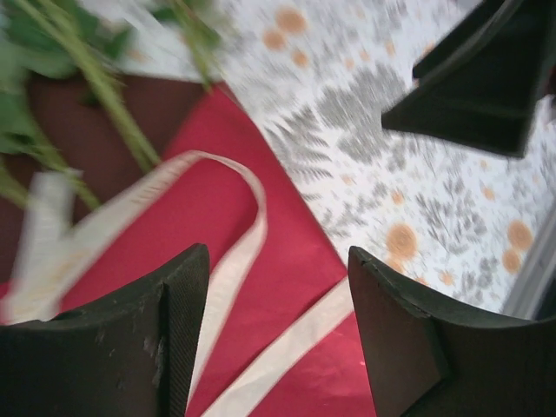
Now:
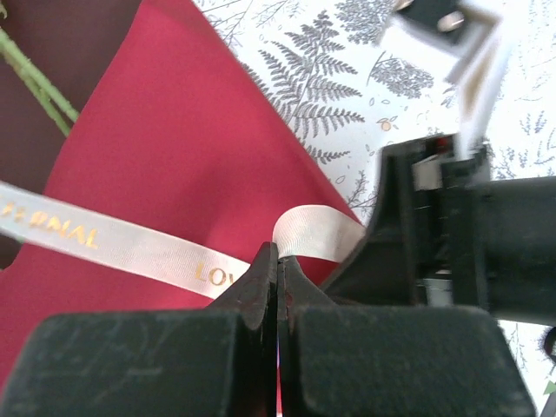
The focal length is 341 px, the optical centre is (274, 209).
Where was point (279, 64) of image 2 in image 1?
[277, 137]
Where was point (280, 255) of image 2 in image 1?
moved
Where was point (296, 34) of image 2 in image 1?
[289, 119]
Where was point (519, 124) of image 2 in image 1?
[443, 186]
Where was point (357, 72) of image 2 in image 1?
[328, 145]
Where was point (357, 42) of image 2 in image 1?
[329, 126]
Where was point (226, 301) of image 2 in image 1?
on the gripper
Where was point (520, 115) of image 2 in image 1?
[444, 180]
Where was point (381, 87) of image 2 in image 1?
[344, 155]
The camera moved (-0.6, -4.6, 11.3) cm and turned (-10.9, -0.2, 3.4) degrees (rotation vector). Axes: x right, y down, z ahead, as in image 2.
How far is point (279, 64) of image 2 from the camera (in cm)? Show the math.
Same point in image 1: (277, 137)
Lens distortion: small
Without the rotation = (277, 137) rotated by (10.9, 0.2, -3.4) degrees = (272, 65)
Parallax in x = 272 − 279 = -7 px, too small to triangulate
Depth ≈ 24.5 cm
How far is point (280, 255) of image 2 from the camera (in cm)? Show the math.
Same point in image 1: it moved, so can't triangulate
Depth ≈ 13.1 cm
